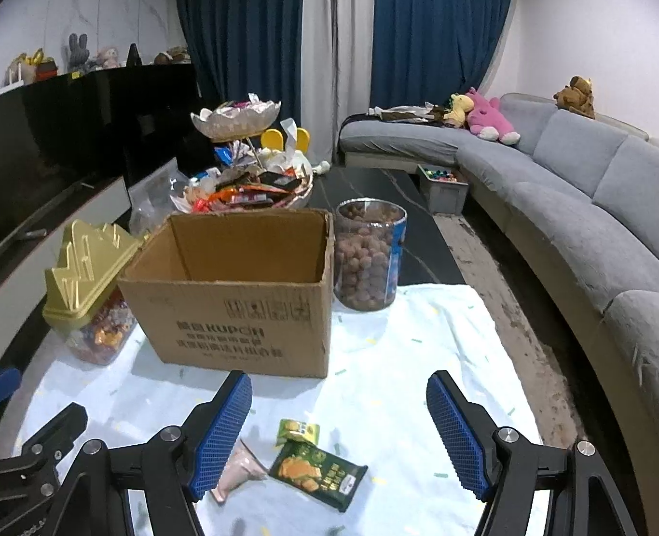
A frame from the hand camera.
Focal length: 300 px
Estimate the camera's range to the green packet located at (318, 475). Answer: 23.3 centimeters.
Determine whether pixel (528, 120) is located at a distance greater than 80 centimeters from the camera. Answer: Yes.
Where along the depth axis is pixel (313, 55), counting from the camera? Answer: 201.6 centimeters.
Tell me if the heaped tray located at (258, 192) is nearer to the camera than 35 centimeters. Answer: No.
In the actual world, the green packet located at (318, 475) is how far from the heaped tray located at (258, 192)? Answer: 44.7 centimeters.
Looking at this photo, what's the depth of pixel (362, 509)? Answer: 20.9 centimeters.
